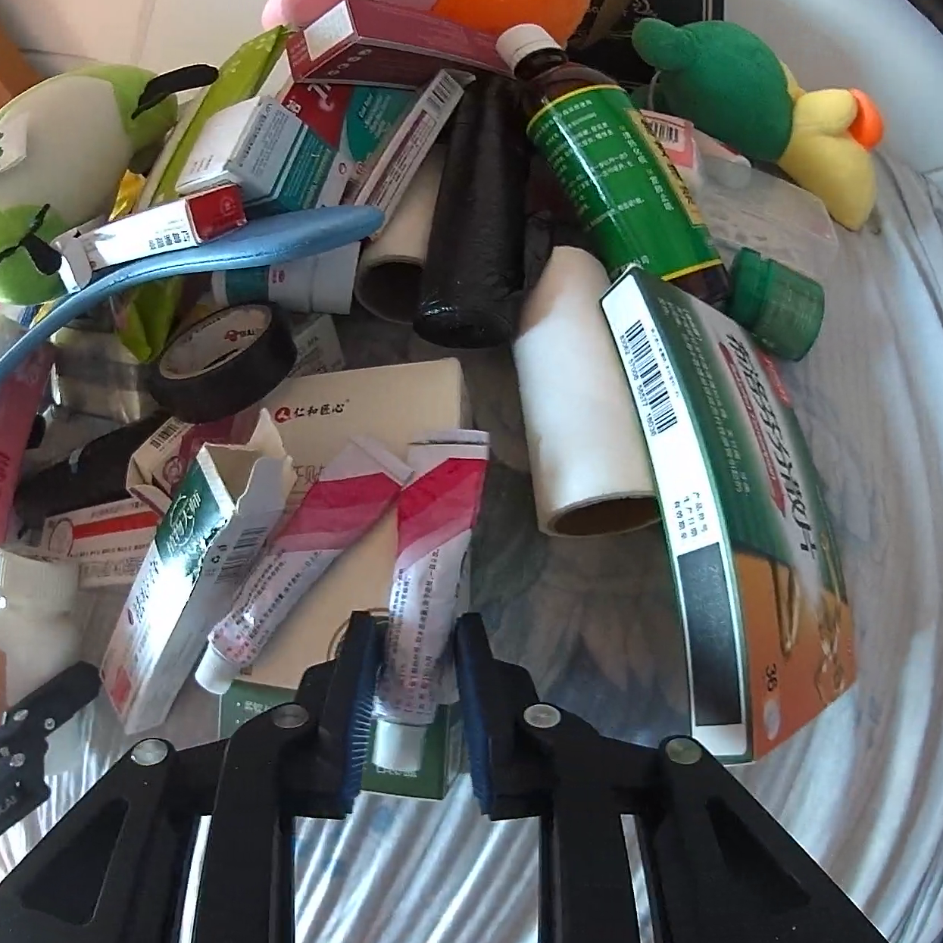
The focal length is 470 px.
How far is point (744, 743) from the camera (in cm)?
7.4
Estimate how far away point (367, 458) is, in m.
0.132
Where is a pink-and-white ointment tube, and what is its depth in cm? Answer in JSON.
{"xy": [439, 504], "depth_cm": 12.3}
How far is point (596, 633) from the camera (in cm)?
13.6
